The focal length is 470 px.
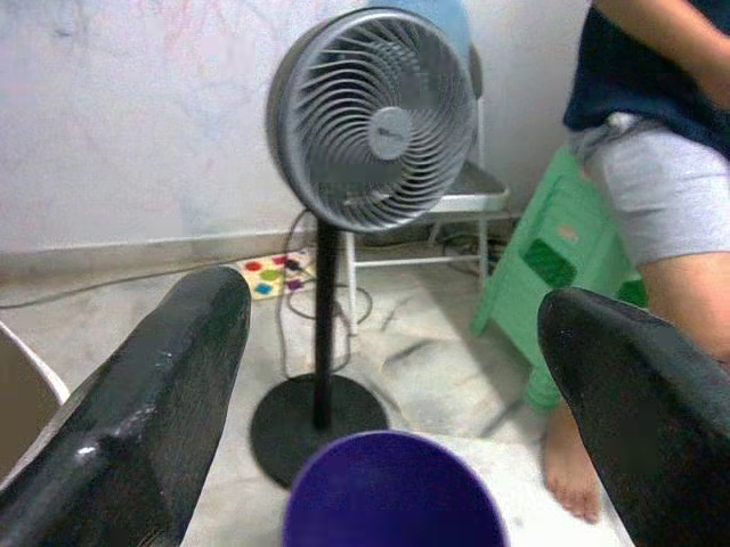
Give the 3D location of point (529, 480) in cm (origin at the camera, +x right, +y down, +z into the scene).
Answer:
(32.7, 41.5, 92.4)

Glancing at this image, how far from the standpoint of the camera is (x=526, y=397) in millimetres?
1078

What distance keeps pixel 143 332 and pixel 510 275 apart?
1.115 metres

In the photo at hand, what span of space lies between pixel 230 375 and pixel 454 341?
45.80 inches

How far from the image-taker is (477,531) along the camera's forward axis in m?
0.594

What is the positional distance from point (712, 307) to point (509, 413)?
51.3 cm

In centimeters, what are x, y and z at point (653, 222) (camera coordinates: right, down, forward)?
(43.7, -7.9, 70.2)

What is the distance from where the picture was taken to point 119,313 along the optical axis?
45.38 inches

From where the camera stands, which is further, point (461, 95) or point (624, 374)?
point (461, 95)

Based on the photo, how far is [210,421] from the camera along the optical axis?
3.07 inches

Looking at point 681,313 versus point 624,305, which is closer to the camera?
point 624,305

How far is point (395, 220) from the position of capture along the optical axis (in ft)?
1.959

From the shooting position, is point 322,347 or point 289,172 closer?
point 289,172

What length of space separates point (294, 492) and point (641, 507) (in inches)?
21.73

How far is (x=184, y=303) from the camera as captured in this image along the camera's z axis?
7.7 cm

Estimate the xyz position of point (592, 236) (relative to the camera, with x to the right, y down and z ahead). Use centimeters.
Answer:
(44.2, -7.4, 90.1)

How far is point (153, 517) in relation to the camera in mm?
62

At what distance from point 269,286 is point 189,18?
0.684m

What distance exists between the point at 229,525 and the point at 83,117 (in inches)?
37.68

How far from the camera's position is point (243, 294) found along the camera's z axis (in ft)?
0.312

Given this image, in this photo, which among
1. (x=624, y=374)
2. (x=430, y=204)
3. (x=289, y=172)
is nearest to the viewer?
(x=624, y=374)

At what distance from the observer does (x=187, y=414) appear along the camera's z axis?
0.067 meters

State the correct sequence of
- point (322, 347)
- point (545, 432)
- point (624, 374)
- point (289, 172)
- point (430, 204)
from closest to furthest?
1. point (624, 374)
2. point (289, 172)
3. point (430, 204)
4. point (322, 347)
5. point (545, 432)
